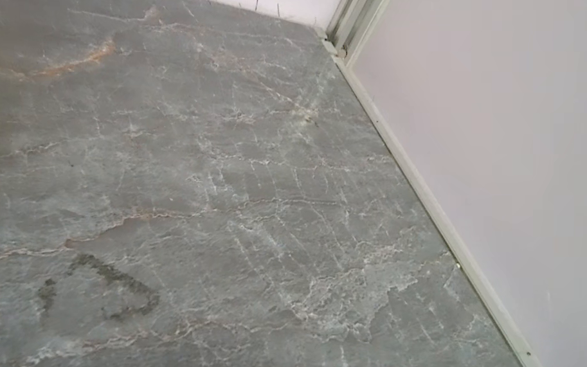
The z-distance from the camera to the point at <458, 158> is 372 millimetres.
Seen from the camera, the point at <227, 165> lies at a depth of 274 millimetres.
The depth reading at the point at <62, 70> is 264 millimetres.
